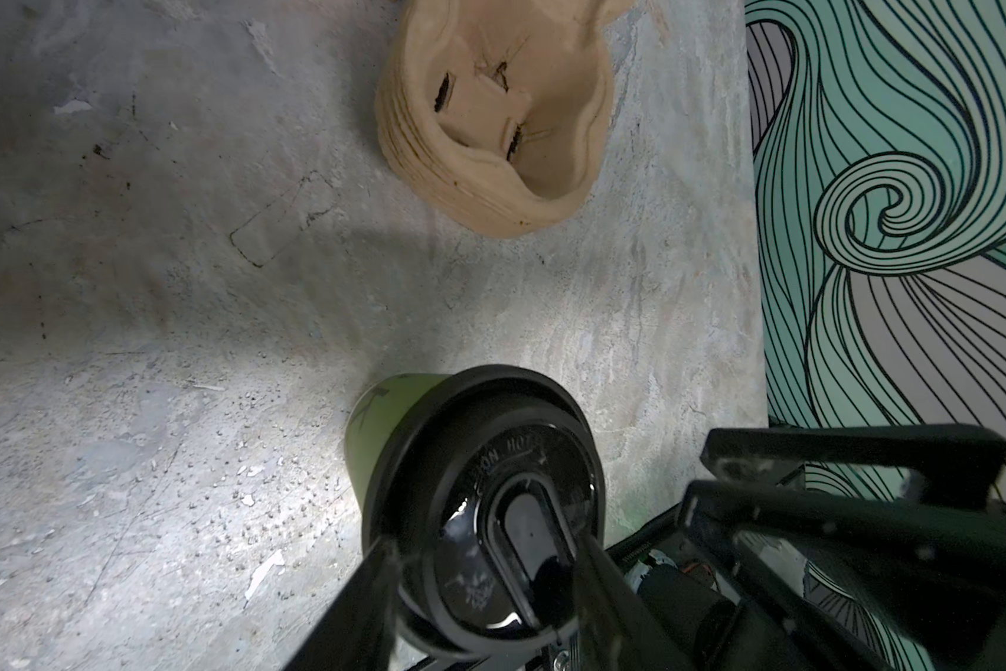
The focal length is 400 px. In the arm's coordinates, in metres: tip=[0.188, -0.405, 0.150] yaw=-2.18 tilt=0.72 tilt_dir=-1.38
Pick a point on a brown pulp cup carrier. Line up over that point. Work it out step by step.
Brown pulp cup carrier: at (496, 81)
Going straight down, the gripper lands at: (452, 519)
Error right in the picture ≈ 0.068 m
Error up in the picture ≈ 0.179 m
Picture right, in the arm's axes = (cos(yaw), sin(yaw)) = (cos(-2.18), sin(-2.18)) = (-0.572, -0.820)
Picture up, in the arm's axes = (-sin(yaw), cos(yaw)) = (0.820, -0.572)
Move = error right × picture right + error up × picture up = 0.068 × (-0.572, -0.820) + 0.179 × (0.820, -0.572) = (0.108, -0.158) m
Target = tip + move = (0.188, -0.405) + (0.108, -0.158) = (0.296, -0.563) m
Length of the move = √(0.108² + (-0.158)²) = 0.191 m
Already lined up (within 0.02 m)? 0.191 ≥ 0.02, so no
